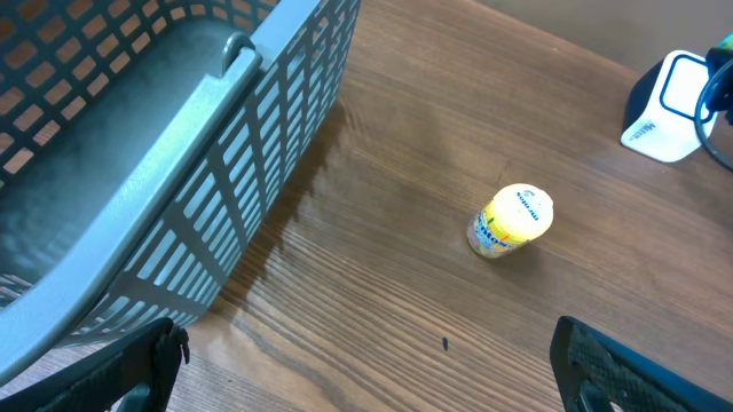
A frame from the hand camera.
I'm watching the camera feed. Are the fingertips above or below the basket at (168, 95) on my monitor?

The fingertips appear below the basket at (168, 95) in the shot.

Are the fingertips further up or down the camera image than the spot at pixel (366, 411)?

The fingertips are further up in the camera image.

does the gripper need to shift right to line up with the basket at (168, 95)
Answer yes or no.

no

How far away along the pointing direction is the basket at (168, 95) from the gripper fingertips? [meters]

0.377 meters along the approach axis.

